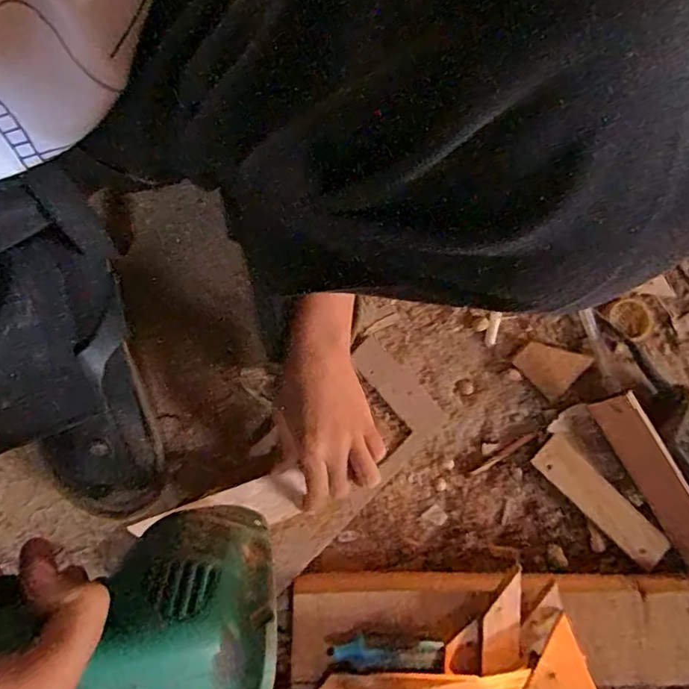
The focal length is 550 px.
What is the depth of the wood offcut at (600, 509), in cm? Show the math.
Edges: (543, 445), (660, 562)
Real size ≈ 14.9 cm
Size in pixels = √((660 − 543)² + (562 − 445)²) = 165 px
Depth = focal length × real size ÷ size in pixels = 550 × 14.9 ÷ 165 = 49.7 cm
